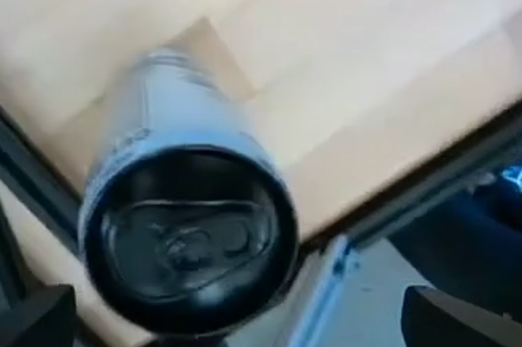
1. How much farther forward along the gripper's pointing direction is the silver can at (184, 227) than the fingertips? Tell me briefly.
Close to 26 millimetres.
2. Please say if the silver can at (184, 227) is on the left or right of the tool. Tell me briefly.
From what I can see, left.
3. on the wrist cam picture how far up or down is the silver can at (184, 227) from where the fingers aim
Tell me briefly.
A correction of 8 millimetres up.
